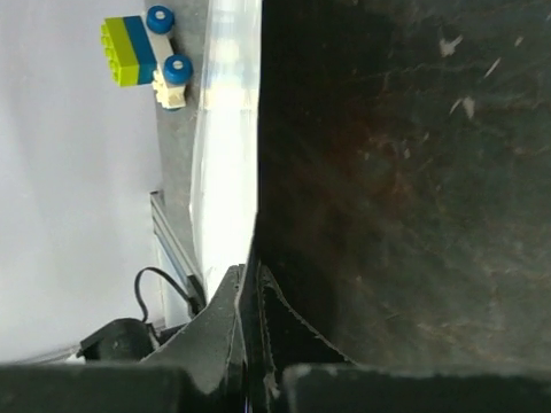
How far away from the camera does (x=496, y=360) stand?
207mm

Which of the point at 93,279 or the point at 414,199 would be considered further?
the point at 93,279

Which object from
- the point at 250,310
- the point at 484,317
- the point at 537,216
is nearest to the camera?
the point at 250,310

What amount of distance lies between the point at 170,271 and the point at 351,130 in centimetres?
58.0

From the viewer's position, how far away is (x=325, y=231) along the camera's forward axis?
1.030ft

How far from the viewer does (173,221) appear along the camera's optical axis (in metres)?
0.694

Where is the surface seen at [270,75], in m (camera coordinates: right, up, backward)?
(-0.004, 0.089, -0.338)

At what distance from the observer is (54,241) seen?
2.549 feet

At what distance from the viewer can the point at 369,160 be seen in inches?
10.13

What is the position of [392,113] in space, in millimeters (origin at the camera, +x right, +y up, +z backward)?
(54, 43, -234)

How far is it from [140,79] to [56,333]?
0.563 meters

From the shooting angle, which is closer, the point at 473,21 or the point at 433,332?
the point at 473,21

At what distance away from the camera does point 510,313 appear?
195mm

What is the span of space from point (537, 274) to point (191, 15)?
0.383 m

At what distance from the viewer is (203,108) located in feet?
1.322

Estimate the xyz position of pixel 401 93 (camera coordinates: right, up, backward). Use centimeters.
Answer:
(5.6, 5.1, -22.6)

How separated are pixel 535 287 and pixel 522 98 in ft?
0.223

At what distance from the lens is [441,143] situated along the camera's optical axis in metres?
0.210

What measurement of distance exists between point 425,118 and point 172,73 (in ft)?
1.060

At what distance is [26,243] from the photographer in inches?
29.82

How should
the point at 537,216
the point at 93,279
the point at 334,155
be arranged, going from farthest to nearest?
1. the point at 93,279
2. the point at 334,155
3. the point at 537,216

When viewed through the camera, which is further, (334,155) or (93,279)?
(93,279)

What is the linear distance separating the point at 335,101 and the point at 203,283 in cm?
37.8
